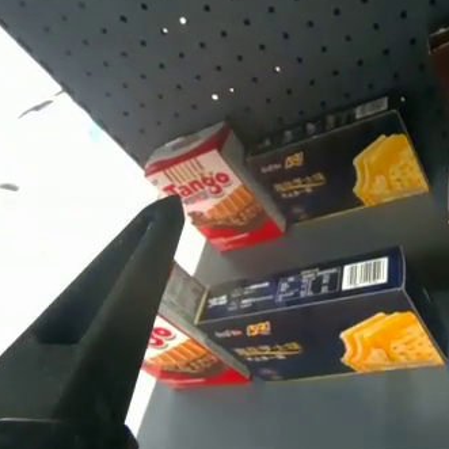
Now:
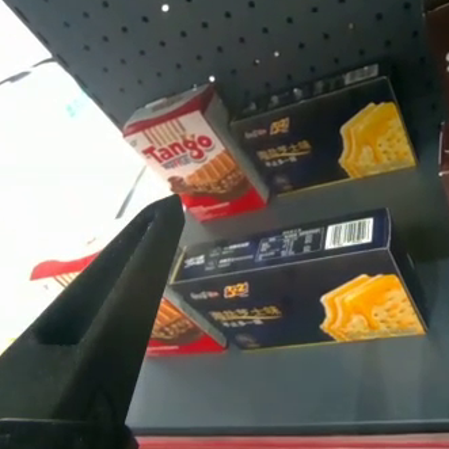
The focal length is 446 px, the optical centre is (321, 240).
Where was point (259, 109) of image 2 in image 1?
[274, 144]
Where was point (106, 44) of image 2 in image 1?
[126, 90]
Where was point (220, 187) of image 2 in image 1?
[239, 220]
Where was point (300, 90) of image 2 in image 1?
[312, 124]
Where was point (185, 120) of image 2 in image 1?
[202, 158]
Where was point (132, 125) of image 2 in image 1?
[152, 165]
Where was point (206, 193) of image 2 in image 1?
[226, 225]
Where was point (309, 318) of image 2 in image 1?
[330, 352]
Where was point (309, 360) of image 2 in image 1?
[332, 391]
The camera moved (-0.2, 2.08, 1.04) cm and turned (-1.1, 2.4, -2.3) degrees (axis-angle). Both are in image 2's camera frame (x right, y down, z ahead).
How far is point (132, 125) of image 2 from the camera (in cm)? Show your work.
Same point in image 1: (152, 165)
Lens distortion: small
Without the rotation = (152, 165) rotated by (1.1, -2.4, 2.3) degrees = (133, 148)
Disparity in y = 148 - 125 = 23 px
Pixels from centre = 148 - 240 = -92 px
Depth = (focal length * move down - pixels from centre * move ahead) / disparity = (446 * 2.08 - (-92) * 1.04) / 23 = (927.68 - (-95.68)) / 23 = 1023.36 / 23 = 44.5 cm
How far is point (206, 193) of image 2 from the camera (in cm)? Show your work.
Same point in image 1: (226, 225)
Lens distortion: small
Without the rotation = (226, 225) rotated by (1.1, -2.4, 2.3) degrees = (207, 212)
Disparity in y = 212 - 193 = 19 px
Pixels from centre = 212 - 240 = -28 px
Depth = (focal length * move down - pixels from centre * move ahead) / disparity = (446 * 2.08 - (-28) * 1.04) / 19 = (927.68 - (-29.12)) / 19 = 956.8 / 19 = 50.4 cm
